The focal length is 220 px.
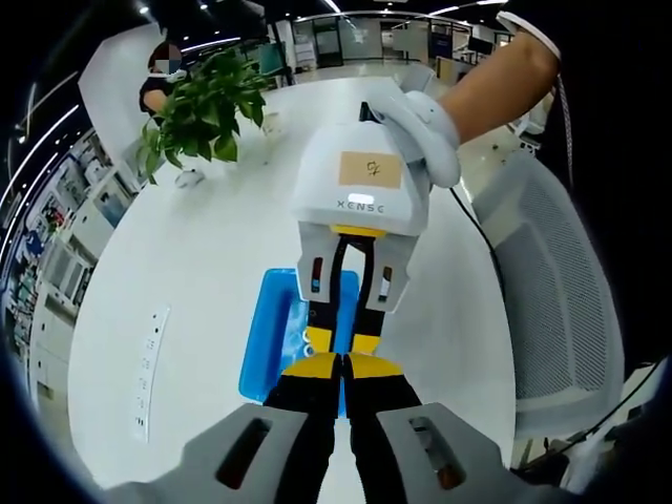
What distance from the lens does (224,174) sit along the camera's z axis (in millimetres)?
555

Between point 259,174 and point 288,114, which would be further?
point 288,114

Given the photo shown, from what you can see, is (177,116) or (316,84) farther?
(316,84)

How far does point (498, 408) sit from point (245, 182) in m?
0.68

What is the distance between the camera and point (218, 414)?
8.35 inches

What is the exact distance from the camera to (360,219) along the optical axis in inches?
3.63

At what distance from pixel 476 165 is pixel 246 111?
1.99m

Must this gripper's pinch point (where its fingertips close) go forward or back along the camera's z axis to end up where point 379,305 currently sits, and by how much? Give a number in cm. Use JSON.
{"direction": "forward", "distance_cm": 4.9}

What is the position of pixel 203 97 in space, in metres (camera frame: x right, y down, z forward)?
(-0.298, -0.336, 0.319)

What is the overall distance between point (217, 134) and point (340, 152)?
1.640 feet

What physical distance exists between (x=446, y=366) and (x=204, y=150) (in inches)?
23.55

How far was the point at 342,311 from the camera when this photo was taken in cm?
28.2

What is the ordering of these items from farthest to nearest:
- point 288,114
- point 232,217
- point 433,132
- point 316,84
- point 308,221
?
point 316,84 > point 288,114 > point 232,217 > point 308,221 > point 433,132

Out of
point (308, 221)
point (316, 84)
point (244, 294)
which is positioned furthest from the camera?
point (316, 84)

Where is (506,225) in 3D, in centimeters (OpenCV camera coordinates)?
(30.4, -5.1, 32.4)

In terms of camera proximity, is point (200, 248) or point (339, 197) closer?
point (339, 197)

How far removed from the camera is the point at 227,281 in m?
0.34

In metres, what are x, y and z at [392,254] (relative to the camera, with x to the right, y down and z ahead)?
(0.036, 0.001, 0.157)

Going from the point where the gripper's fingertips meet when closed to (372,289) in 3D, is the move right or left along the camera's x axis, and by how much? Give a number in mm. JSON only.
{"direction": "right", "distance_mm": 20}

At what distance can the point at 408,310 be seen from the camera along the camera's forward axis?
0.28m

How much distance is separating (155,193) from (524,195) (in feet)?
3.50

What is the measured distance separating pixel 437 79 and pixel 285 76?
15.283 ft

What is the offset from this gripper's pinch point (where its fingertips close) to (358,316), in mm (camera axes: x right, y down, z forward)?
(10, -9, 52)

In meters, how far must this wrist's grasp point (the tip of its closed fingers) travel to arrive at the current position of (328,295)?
0.06

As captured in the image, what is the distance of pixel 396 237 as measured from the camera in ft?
0.50

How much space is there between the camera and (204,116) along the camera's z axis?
0.33 meters

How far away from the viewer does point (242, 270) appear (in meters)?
0.35
